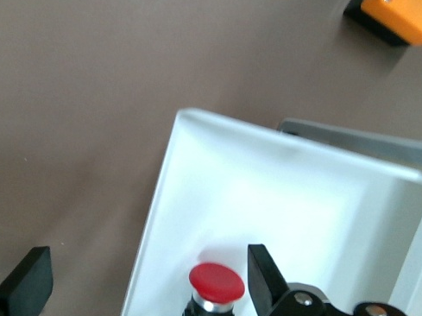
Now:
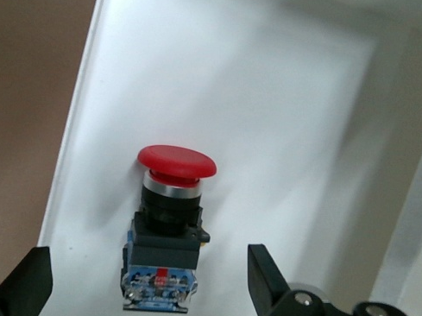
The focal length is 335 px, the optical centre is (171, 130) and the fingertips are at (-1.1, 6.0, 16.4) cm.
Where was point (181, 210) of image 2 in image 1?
out of view
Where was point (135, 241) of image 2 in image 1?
out of view
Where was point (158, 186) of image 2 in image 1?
[202, 301]
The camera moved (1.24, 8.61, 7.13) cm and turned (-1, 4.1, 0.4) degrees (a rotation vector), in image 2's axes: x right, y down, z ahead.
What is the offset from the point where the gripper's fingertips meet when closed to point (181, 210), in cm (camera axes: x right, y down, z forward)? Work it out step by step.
Same point in image 1: out of view, so can't triangulate
Estimated depth ~ 15.6 cm
Right of the camera = (x - centre x) * depth / focal length = (181 - 171) * 15.6 / 335 = 0.5 cm
Down from the camera = (y - centre y) * depth / focal length = (210 - 130) * 15.6 / 335 = 3.7 cm
From the fingertips = (right, down, depth) - fingertips = (0.5, 3.7, 15.6) - (-1.1, 6.0, 16.4) = (1.6, -2.3, -0.8) cm
Between the fingers? no
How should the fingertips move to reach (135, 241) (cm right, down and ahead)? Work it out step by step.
Same point in image 1: out of view, so can't triangulate
Estimated depth ~ 15.4 cm
Right of the camera = (x - centre x) * depth / focal length = (135 - 171) * 15.4 / 335 = -1.7 cm
Down from the camera = (y - centre y) * depth / focal length = (241 - 130) * 15.4 / 335 = 5.1 cm
From the fingertips = (right, down, depth) - fingertips = (-1.7, 5.1, 15.4) - (-1.1, 6.0, 16.4) = (-0.6, -0.9, -1.0) cm
Between the fingers? yes
